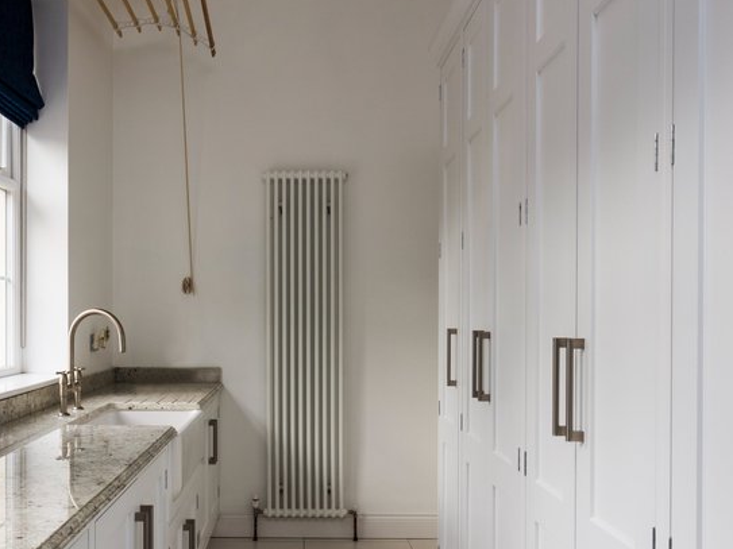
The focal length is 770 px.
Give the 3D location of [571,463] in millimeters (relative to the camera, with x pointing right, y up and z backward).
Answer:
(452, -429, -1787)

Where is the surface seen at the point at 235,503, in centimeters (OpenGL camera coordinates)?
(-77, -132, -431)

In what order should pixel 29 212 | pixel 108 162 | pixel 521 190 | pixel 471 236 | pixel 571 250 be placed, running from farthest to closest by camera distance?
pixel 108 162, pixel 29 212, pixel 471 236, pixel 521 190, pixel 571 250

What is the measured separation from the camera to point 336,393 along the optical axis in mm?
4303

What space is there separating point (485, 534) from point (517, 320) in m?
0.82

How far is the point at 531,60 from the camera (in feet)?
6.95

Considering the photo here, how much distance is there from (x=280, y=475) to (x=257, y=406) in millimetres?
408

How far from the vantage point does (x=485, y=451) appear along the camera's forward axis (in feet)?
8.43

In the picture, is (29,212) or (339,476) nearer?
(29,212)

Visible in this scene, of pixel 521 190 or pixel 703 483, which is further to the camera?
pixel 521 190

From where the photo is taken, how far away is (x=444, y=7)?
180 inches

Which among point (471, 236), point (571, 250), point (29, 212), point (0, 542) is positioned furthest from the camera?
point (29, 212)

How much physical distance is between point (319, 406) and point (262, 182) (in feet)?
4.33

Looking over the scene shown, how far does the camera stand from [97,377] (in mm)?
3844

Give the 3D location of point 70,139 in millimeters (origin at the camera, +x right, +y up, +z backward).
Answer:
(-1383, 627, -3439)

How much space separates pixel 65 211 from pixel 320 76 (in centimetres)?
176

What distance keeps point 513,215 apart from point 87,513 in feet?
4.66

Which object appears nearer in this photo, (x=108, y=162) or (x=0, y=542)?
(x=0, y=542)

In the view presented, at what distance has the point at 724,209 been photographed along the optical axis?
1.18 m

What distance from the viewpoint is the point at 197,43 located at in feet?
13.9

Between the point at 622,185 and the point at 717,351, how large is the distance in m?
0.44

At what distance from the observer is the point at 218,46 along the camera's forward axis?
4.39 m

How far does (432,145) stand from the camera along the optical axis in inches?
178
